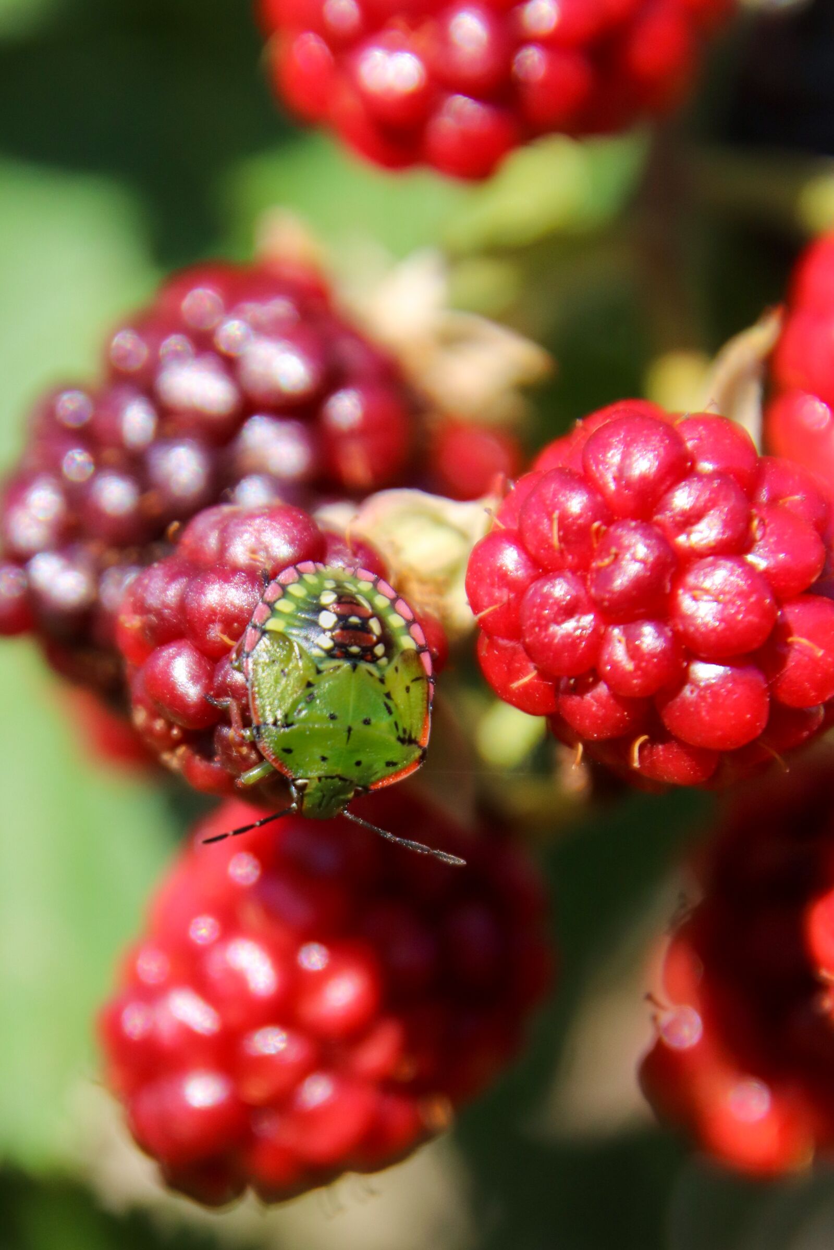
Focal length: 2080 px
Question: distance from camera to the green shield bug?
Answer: 84 mm

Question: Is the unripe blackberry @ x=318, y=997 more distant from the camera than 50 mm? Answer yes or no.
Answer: Yes

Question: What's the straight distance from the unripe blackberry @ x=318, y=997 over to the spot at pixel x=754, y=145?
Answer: 54 mm

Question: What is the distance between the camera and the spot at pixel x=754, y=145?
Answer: 117 mm

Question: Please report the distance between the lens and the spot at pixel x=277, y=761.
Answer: 82 mm

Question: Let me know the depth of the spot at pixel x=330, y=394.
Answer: 100 mm

